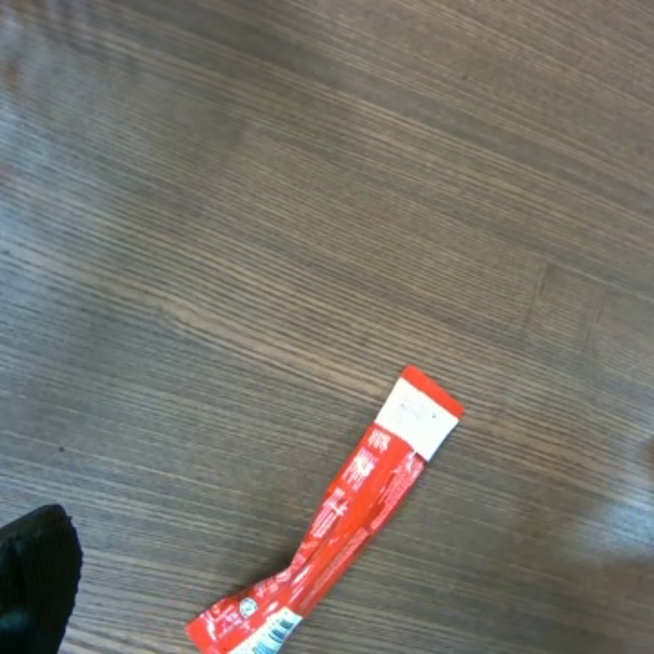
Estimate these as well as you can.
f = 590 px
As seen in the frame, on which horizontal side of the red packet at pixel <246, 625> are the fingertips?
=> Right
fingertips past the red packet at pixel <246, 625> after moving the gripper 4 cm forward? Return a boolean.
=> False
